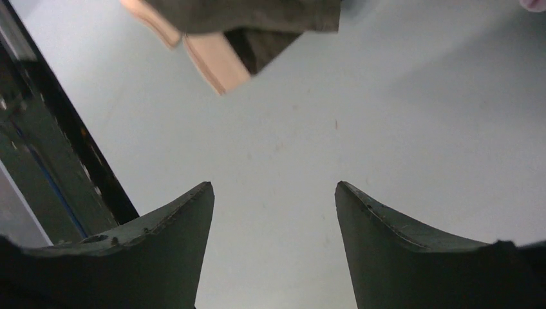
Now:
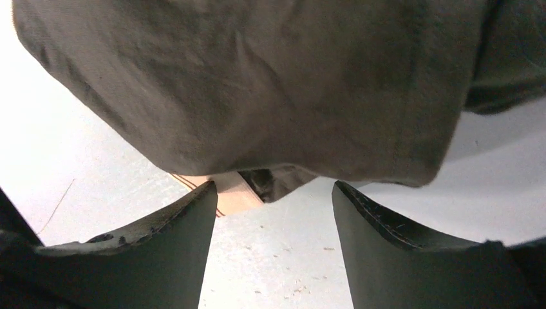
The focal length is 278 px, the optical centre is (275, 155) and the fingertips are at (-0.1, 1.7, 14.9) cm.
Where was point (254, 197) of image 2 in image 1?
[243, 68]
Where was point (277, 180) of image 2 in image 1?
[256, 53]
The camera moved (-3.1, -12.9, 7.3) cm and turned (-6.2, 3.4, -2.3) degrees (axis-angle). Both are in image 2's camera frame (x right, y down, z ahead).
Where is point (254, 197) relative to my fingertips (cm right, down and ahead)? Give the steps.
Match in image 1: (243, 68)
Lens distortion: small
Without the rotation = (243, 68) rotated by (6.2, -3.4, 2.3) degrees = (229, 31)
Shift in y = 31 - 197 = -166 px
Pixels from centre = 31 - 155 = -124 px
Depth = (focal length · move down - pixels from centre · move ahead) / shift = (278 · (-12.9) - (-124) · 7.3) / (-166) = (-3586.2 - (-905.2)) / (-166) = -2681 / (-166) = 16.2 cm
Right of the camera = (x - centre x) · depth / focal length = (254 - 275) · 16.2 / 278 = -1.2 cm
Down from the camera = (y - centre y) · depth / focal length = (197 - 155) · 16.2 / 278 = 2.4 cm
From the fingertips = (right, down, depth) - fingertips = (-1.2, 2.4, 16.2) - (-0.1, 1.7, 14.9) = (-1.1, 0.7, 1.3) cm
Between the fingers? maybe
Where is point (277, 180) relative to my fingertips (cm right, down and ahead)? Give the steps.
Match in image 1: (256, 53)
Lens distortion: small
Without the rotation = (256, 53) rotated by (6.2, -3.4, 2.3) degrees = (243, 16)
Shift in y = 16 - 180 = -164 px
Pixels from centre = 16 - 155 = -139 px
Depth = (focal length · move down - pixels from centre · move ahead) / shift = (278 · (-12.9) - (-139) · 7.3) / (-164) = (-3586.2 - (-1014.7)) / (-164) = -2571.5 / (-164) = 15.7 cm
Right of the camera = (x - centre x) · depth / focal length = (277 - 275) · 15.7 / 278 = 0.1 cm
Down from the camera = (y - centre y) · depth / focal length = (180 - 155) · 15.7 / 278 = 1.4 cm
From the fingertips = (right, down, depth) - fingertips = (0.1, 1.4, 15.7) - (-0.1, 1.7, 14.9) = (0.2, -0.3, 0.8) cm
Between the fingers? maybe
